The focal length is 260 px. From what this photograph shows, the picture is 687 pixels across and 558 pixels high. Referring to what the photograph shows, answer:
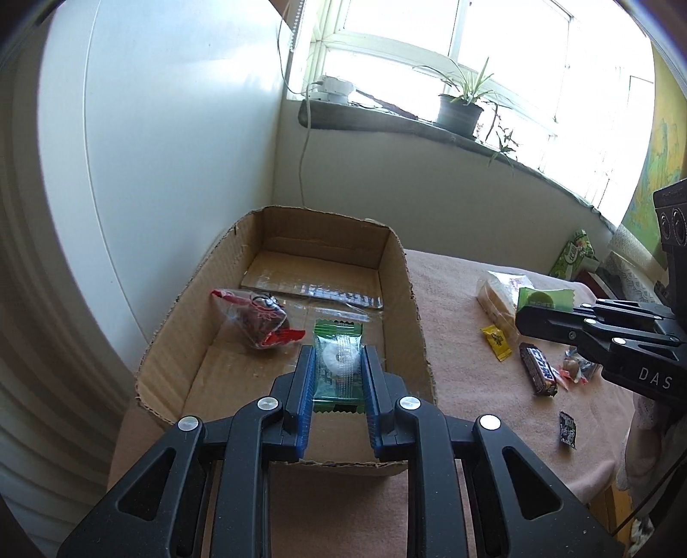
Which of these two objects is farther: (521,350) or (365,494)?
(521,350)

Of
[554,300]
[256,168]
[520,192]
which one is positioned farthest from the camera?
[520,192]

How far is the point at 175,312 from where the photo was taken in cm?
15.7

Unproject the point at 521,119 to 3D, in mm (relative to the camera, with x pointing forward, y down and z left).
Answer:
(1136, -1065, -1177)

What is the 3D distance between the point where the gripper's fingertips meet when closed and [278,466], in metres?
0.094

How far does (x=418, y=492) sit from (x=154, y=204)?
249mm

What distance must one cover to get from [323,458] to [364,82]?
1.490 metres

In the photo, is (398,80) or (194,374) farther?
(398,80)

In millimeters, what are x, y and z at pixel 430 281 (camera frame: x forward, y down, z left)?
(341, -5, -123)

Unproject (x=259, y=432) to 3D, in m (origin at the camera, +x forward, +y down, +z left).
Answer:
(0.066, 0.043, 0.023)

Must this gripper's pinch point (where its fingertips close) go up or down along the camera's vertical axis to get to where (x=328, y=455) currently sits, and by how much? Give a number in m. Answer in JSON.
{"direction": "down", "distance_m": 0.081}

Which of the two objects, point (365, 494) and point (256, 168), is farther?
point (256, 168)

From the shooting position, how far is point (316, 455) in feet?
0.499

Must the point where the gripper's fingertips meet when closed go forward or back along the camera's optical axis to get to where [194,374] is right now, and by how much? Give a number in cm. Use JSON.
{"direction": "forward", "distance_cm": 4.6}

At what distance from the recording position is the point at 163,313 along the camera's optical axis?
0.219 meters

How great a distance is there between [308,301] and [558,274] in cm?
117.7

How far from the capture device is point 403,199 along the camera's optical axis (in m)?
0.725

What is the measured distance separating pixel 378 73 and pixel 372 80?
58 mm

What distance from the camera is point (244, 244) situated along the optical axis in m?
0.280

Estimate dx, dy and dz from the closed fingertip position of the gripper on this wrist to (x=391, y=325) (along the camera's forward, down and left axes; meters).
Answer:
(0.108, 0.002, -0.049)

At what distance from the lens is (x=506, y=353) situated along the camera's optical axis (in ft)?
0.848

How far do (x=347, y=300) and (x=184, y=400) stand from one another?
18.6 centimetres

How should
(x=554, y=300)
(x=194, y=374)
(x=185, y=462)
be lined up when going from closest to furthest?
1. (x=185, y=462)
2. (x=554, y=300)
3. (x=194, y=374)

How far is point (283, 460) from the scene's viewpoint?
0.068 meters

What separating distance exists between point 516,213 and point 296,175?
74.4 centimetres

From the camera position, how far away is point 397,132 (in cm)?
61.3

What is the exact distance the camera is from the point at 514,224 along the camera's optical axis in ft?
2.545
